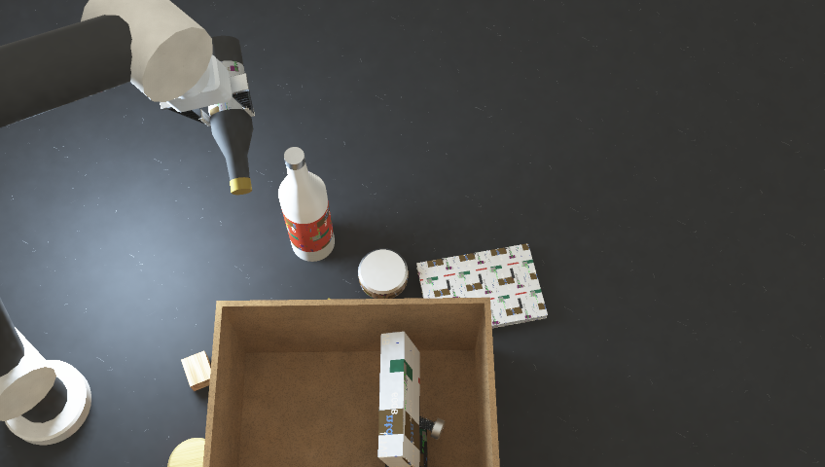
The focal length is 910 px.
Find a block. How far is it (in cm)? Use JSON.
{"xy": [197, 370], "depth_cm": 147.8}
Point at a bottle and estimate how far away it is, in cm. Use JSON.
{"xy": [305, 209], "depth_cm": 142.1}
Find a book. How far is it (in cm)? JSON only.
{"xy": [488, 279], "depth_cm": 156.3}
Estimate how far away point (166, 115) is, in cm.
172.2
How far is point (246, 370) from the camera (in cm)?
150.5
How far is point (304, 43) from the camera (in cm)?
179.6
